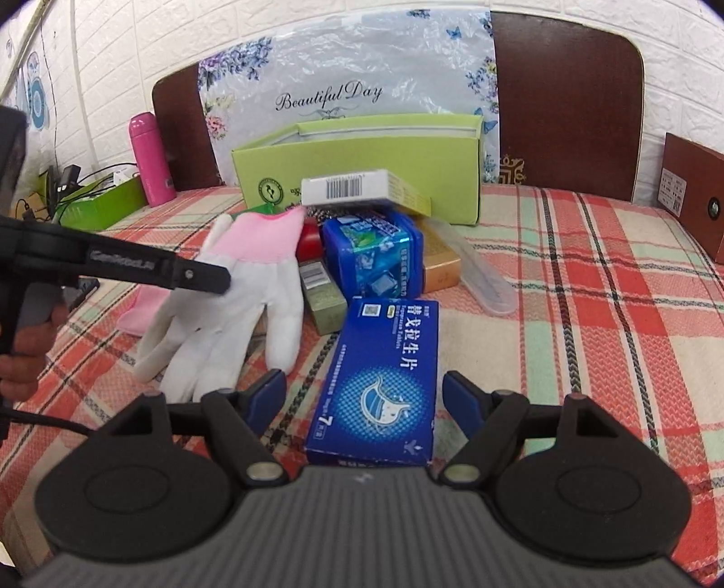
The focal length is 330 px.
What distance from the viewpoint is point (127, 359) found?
0.706ft

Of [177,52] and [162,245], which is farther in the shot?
[177,52]

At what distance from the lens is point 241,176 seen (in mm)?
370

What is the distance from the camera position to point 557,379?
168mm

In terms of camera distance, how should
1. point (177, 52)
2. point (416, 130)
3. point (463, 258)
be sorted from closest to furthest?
point (463, 258)
point (416, 130)
point (177, 52)

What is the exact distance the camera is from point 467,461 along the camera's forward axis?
2.38 inches

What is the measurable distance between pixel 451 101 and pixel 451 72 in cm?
4.2

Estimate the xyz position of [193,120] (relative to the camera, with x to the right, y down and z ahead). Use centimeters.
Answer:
(-31.9, -32.6, 51.9)

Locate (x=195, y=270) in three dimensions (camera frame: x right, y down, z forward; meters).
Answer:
(-0.088, -0.012, 0.164)

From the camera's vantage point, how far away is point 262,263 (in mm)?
220

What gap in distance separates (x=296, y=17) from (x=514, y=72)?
0.331 m

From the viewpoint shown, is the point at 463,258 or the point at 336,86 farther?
the point at 336,86

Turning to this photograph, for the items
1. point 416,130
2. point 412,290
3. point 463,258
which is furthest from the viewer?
point 416,130

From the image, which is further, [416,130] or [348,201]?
[416,130]

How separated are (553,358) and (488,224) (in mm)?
177

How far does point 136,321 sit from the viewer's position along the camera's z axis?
23.4 cm

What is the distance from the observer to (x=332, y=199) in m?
0.223

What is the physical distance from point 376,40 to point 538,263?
0.354 m

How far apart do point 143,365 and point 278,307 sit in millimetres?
102

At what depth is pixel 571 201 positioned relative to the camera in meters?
0.339

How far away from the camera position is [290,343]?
7.47 inches

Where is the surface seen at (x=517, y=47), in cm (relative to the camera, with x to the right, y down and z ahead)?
(19.5, -30.8, 30.6)

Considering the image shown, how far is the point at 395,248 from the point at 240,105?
0.444 metres
